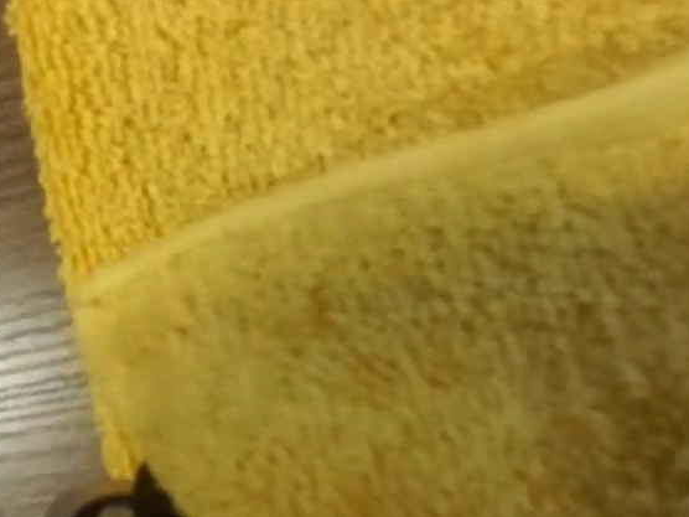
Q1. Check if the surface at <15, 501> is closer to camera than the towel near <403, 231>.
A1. no

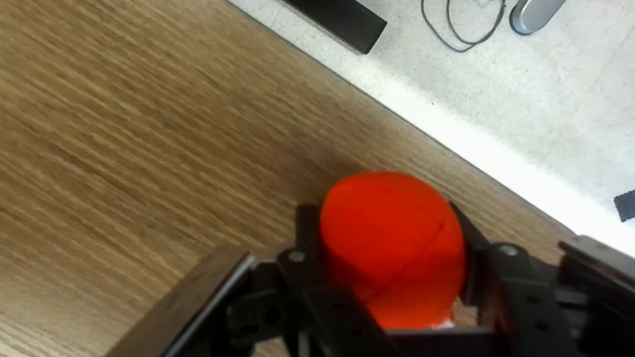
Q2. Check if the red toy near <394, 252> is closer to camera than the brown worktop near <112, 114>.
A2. yes

